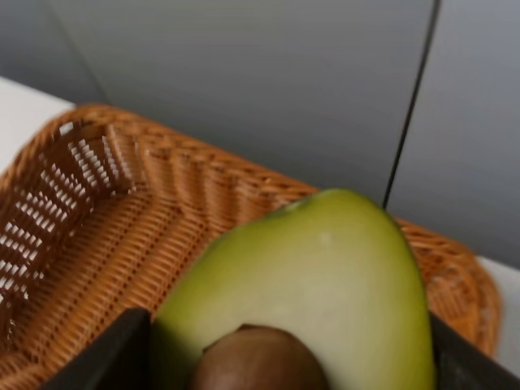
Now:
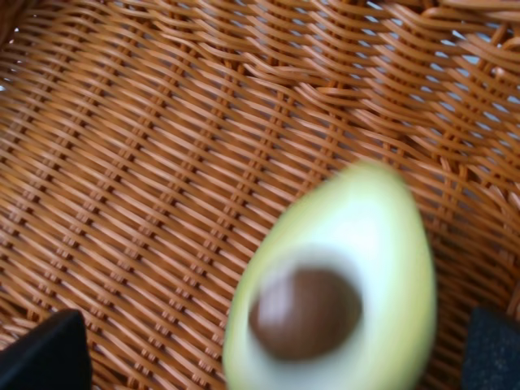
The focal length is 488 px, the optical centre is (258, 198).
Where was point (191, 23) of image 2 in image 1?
[202, 211]
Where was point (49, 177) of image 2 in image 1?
[109, 305]
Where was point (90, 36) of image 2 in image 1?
[139, 215]
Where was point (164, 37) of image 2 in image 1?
[185, 217]
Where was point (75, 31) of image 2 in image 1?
[129, 212]
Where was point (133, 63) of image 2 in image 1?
[166, 233]
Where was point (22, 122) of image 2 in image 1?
[93, 269]
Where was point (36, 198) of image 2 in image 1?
[100, 319]
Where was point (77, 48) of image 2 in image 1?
[130, 222]
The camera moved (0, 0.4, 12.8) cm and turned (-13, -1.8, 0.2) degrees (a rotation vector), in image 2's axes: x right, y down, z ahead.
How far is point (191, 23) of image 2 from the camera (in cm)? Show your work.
Match in image 1: (202, 211)
Lens distortion: small
With the camera's turn undone = (202, 211) rotated by (13, 1.8, -0.2) degrees = (216, 99)
Disparity in y = 99 − 23 = 76 px
Pixels from centre = 99 − 198 = -99 px
Depth = (focal length × move down − pixels from centre × move ahead) / disparity = (488 × 0.4 − (-99) × 12.8) / 76 = (195.2 − (-1267.2)) / 76 = 1462.4 / 76 = 19.2 cm
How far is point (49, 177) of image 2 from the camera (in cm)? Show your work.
Match in image 1: (109, 305)
Lens distortion: small
With the camera's turn undone = (109, 305) rotated by (13, 1.8, -0.2) degrees = (129, 193)
Disparity in x = 129 − 49 = 80 px
Pixels from centre = 129 − 258 = -129 px
Depth = (focal length × move right − pixels from centre × move ahead) / disparity = (488 × 0 − (-129) × 12.8) / 80 = (0 − (-1651.2)) / 80 = 1651.2 / 80 = 20.6 cm
